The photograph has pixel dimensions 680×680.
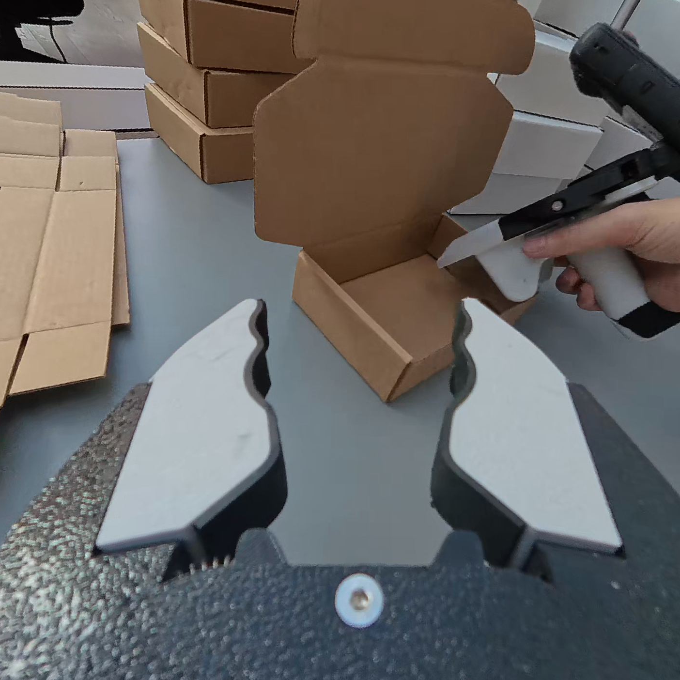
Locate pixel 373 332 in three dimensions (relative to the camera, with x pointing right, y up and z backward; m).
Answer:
(0.020, 0.004, -0.218)

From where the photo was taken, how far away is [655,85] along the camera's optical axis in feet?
0.694

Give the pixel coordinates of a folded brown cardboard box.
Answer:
(365, 305)

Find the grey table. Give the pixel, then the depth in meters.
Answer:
(199, 250), 0.294 meters

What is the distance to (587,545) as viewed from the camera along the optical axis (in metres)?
0.057

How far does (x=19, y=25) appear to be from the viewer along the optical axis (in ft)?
4.900

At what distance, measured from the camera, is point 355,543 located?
0.182 meters

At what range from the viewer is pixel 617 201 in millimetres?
225

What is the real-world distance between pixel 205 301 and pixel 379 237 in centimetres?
13.1

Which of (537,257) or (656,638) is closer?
(656,638)

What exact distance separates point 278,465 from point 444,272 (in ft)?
0.975

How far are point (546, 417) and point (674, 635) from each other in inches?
1.48

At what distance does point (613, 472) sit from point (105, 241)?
0.297 m

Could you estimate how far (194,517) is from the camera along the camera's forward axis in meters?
0.064

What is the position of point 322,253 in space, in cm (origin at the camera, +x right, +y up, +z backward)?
(-1.0, 5.9, -26.3)

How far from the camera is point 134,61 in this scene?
2302mm

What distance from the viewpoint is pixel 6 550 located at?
0.203ft

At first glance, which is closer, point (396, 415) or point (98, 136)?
point (396, 415)
